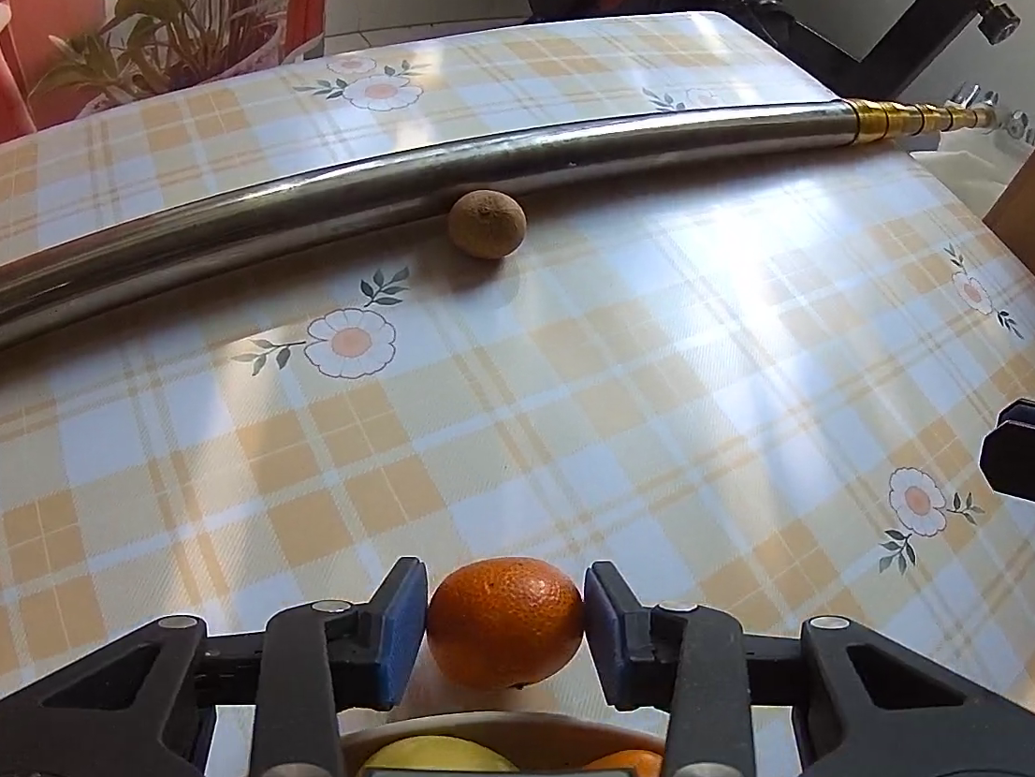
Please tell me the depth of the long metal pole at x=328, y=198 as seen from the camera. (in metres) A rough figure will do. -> I'd estimate 0.23 m.
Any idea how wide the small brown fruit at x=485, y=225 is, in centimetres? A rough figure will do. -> I'd say 3 cm.
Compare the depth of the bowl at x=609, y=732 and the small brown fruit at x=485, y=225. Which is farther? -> I think the small brown fruit.
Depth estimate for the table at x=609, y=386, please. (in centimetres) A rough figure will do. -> Somewhere near 24 cm.
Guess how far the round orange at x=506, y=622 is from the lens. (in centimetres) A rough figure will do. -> Around 13 cm.
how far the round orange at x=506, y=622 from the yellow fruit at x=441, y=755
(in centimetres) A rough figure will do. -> Straight line: 3 cm.
